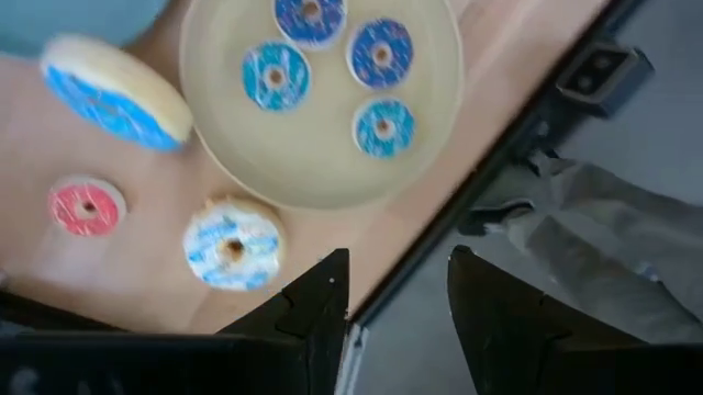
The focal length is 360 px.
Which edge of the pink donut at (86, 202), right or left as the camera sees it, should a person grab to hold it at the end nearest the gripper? right
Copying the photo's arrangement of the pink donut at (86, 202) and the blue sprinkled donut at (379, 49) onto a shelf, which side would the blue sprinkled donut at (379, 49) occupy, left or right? right
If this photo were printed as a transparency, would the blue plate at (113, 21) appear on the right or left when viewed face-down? right
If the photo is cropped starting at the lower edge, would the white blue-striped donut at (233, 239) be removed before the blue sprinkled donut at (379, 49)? yes
